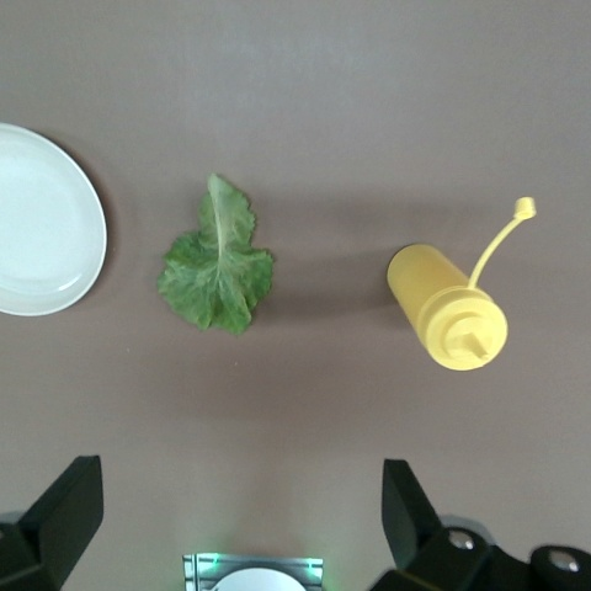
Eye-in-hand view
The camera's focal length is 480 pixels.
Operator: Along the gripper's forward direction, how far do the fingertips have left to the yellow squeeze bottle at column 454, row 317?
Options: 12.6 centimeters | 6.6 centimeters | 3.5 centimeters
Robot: 12.6 centimeters
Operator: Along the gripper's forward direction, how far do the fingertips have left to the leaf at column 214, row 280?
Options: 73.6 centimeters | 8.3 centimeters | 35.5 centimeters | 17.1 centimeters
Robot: 35.5 centimeters
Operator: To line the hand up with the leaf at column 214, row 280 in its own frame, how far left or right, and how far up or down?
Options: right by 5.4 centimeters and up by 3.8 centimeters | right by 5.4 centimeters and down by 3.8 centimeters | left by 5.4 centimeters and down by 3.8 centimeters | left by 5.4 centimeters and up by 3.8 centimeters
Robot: left by 5.4 centimeters and up by 3.8 centimeters
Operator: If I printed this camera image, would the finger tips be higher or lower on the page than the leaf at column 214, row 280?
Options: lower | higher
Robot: lower
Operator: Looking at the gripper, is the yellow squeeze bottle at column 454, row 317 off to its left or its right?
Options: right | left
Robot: right
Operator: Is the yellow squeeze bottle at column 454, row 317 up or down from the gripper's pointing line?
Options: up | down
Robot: up
